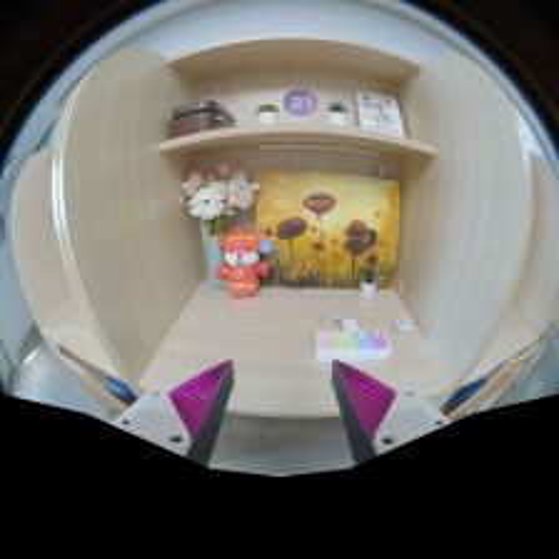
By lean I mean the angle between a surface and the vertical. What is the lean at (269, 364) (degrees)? 90
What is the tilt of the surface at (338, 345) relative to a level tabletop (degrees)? 2
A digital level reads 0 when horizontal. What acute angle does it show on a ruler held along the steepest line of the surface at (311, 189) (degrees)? 78
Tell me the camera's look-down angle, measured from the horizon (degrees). 29
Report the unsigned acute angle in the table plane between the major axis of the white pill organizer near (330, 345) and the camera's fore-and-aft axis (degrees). 82
